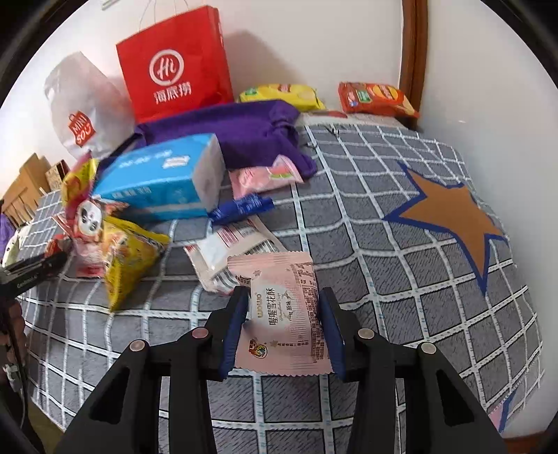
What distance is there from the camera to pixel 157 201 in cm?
18.3

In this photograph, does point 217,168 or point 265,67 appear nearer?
point 217,168

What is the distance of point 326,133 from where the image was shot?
302 mm

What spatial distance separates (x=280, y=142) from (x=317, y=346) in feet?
0.70

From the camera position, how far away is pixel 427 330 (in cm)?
11.9

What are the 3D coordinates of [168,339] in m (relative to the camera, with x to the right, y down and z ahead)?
(-0.082, 0.073, 0.126)

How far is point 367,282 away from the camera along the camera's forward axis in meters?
0.14

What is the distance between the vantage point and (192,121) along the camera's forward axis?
1.230 ft

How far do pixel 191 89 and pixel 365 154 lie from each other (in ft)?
1.20

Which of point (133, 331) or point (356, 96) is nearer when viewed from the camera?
point (133, 331)

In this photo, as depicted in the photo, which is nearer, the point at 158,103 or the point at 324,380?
the point at 324,380

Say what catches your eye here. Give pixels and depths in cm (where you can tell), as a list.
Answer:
- pale pink snack packet [283, 314]: 10.1 cm
- purple cloth [237, 133]: 32.7 cm
- bedspread [384, 279]: 14.5 cm
- red paper bag [174, 66]
- white plastic bag [84, 108]
- yellow pack [283, 94]: 38.0 cm

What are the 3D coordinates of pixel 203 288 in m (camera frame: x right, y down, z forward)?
(-0.060, 0.039, 0.152)

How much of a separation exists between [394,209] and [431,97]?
453mm

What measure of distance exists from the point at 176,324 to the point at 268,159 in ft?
0.66

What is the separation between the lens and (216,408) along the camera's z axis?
0.10 metres

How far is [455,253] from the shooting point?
0.15 meters

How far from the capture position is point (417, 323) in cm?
12.3
